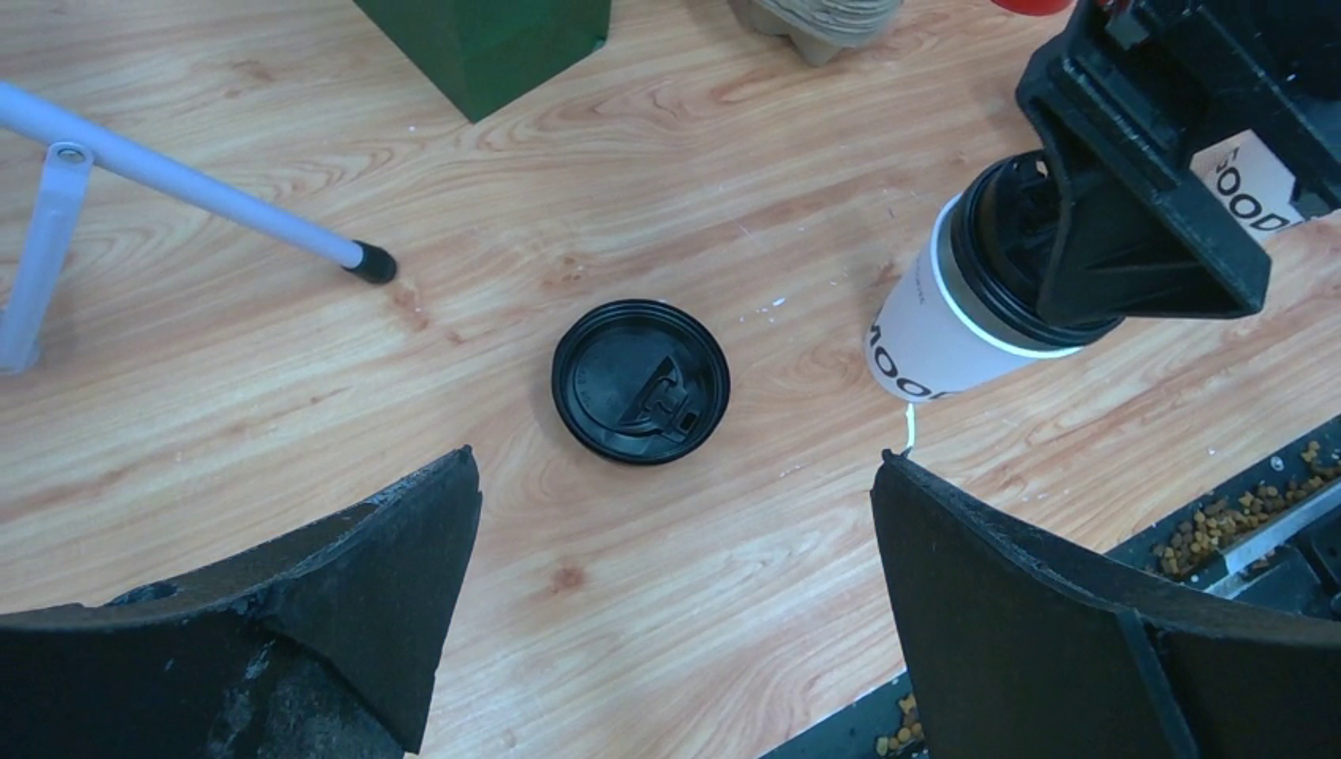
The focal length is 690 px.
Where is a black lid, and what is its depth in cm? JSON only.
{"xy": [639, 380], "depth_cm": 36.6}
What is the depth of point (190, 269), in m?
0.358
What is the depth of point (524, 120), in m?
0.422
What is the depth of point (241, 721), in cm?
6.7
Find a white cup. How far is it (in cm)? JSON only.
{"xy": [943, 347], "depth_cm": 32.6}
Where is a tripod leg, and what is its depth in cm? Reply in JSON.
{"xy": [361, 261], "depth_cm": 34.8}
